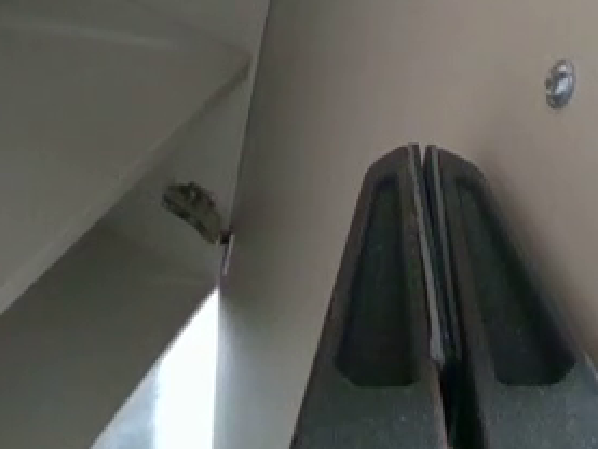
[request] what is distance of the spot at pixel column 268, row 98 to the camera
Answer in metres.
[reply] 0.448 metres
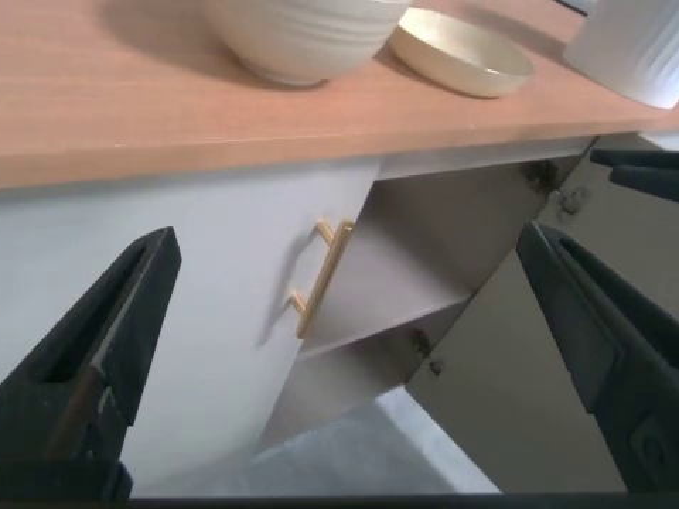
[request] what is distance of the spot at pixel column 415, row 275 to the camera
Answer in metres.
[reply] 0.790 metres
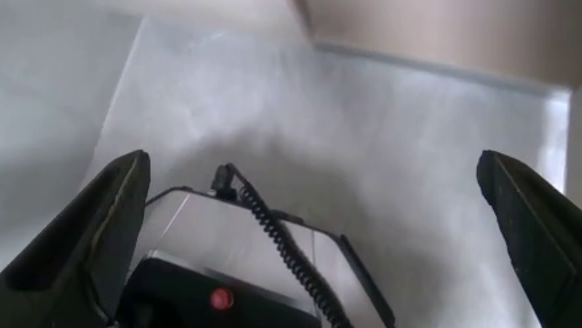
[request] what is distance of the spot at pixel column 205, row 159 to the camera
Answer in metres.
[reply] 0.867 metres
